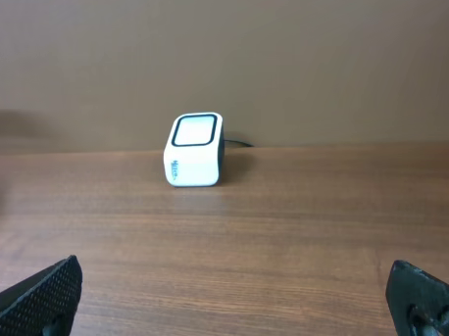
how much further does the gripper need to advance to be level with the white barcode scanner @ [194, 146]
Tell me briefly. Estimated 40.3 cm.
Tell me which way, left or right, the TCP should go for the white barcode scanner @ [194, 146]. Tell me briefly. It's left for the white barcode scanner @ [194, 146].
